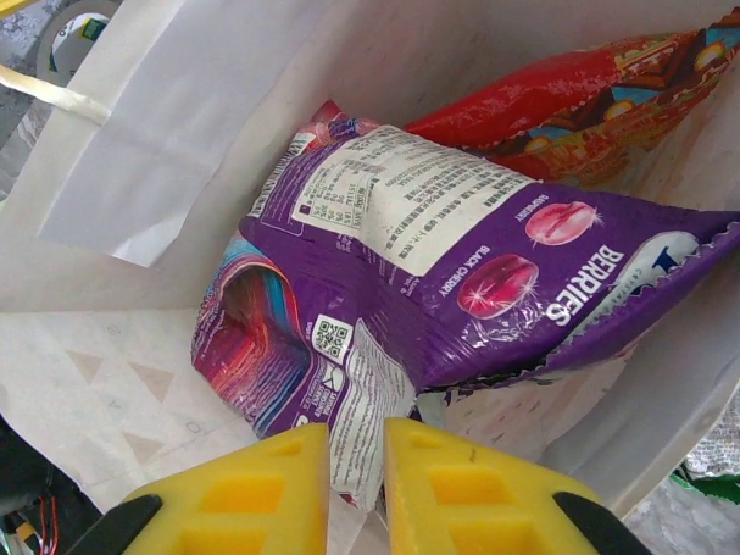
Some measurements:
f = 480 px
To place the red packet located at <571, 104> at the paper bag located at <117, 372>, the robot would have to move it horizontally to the left in the image.
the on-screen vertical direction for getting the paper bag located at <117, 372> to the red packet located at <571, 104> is up
